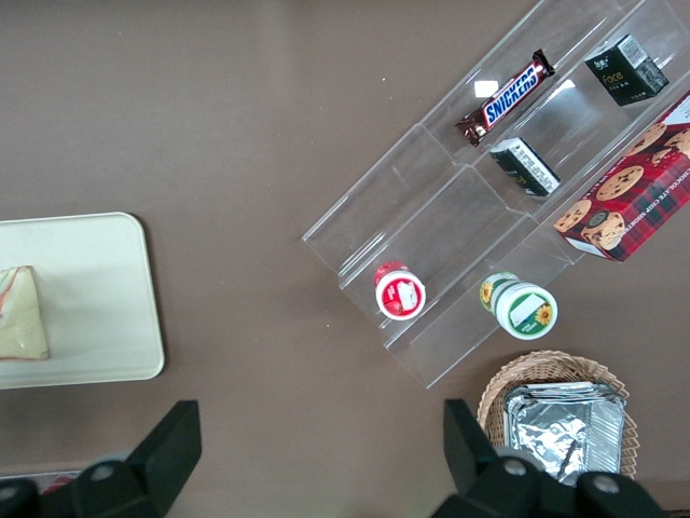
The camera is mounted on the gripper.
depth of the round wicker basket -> Around 63.4 centimeters.
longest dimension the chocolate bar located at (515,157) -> Around 7.8 centimeters.
